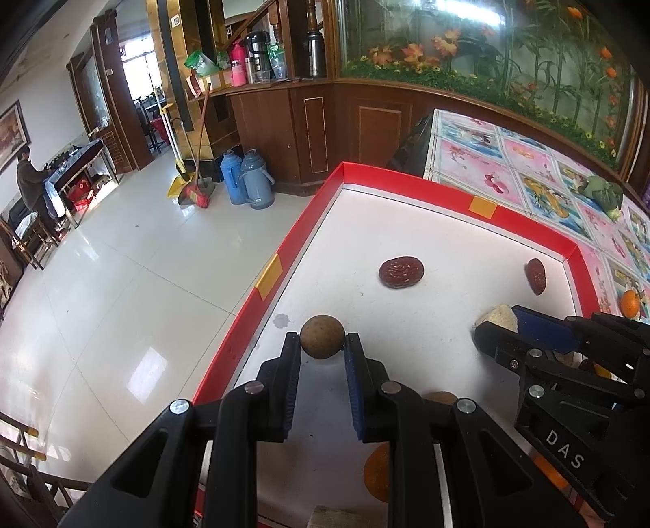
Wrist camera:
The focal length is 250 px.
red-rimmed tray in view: true
